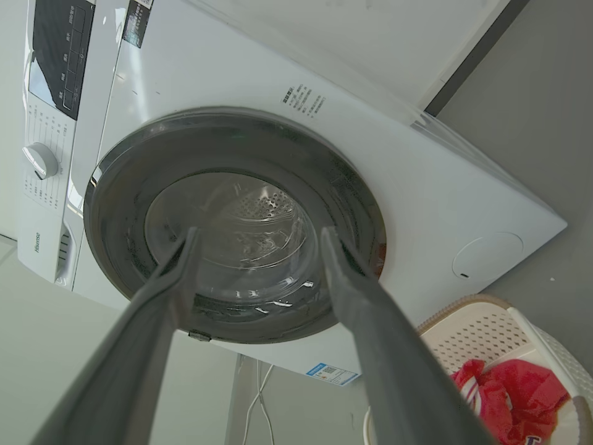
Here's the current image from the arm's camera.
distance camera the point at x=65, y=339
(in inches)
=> It's roughly 41.0 in from the lens.
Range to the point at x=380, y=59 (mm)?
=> 889 mm from the camera.
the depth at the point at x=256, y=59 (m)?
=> 0.353 m from the camera.
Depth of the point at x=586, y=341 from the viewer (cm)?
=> That's 46.7 cm.
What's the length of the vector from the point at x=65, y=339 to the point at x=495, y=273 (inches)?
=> About 53.1 in, straight-line.
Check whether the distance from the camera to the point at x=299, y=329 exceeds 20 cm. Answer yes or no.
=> yes
